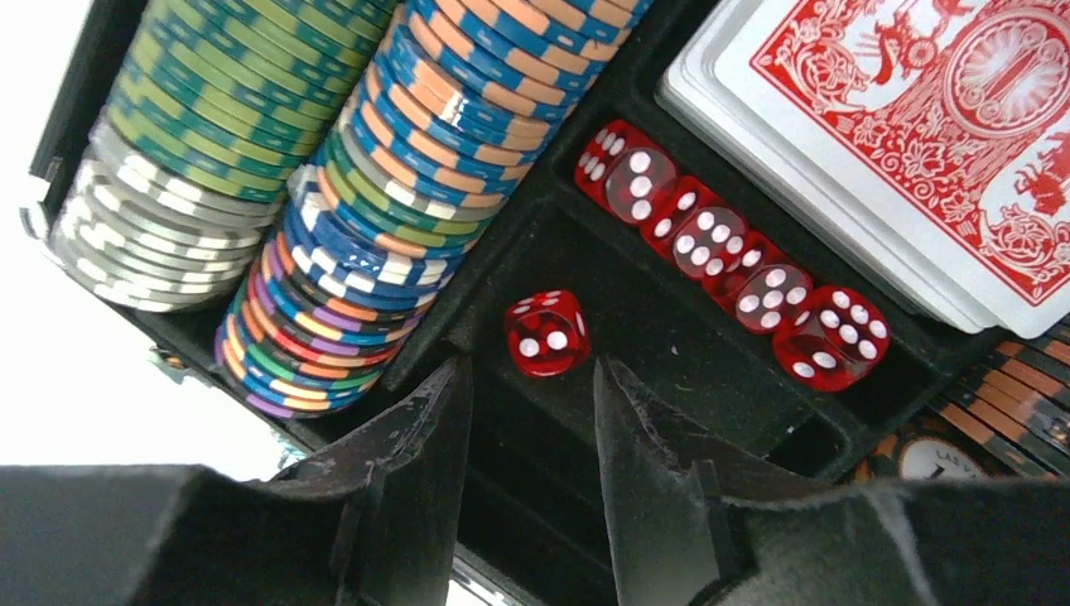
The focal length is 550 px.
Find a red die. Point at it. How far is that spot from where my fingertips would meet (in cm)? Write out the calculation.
Where the fingertips would meet: at (533, 365), depth ≈ 14.9 cm
Red die: at (548, 340), depth ≈ 13.2 cm
Ahead = object depth - fingertip depth = 13.2 - 14.9 = -1.7 cm
Right of the fingertips ≈ 0.4 cm
Down from the fingertips ≈ -0.8 cm
Total distance = √(ahead² + right² + down²) = √((-1.7)² + 0.4² + (-0.8)²) = 1.9 cm
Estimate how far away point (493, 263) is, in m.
0.13
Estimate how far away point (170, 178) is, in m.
0.11
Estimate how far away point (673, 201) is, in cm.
12.0
